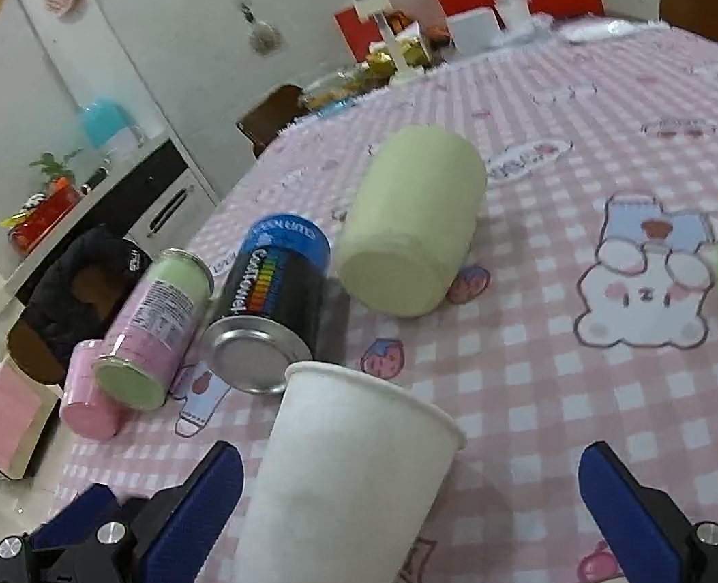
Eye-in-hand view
### Which of these is closer to the viewer: the blue-black can at pixel (268,307) or the white paper cup at pixel (343,498)?
The white paper cup.

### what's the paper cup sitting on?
The paper cup is on the checked tablecloth.

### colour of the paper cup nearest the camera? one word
White

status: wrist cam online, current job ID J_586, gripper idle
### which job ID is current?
J_586

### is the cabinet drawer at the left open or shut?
Shut

### the depth at the pink-green can at pixel (153,334)? Give it in millimeters.
292 millimetres.

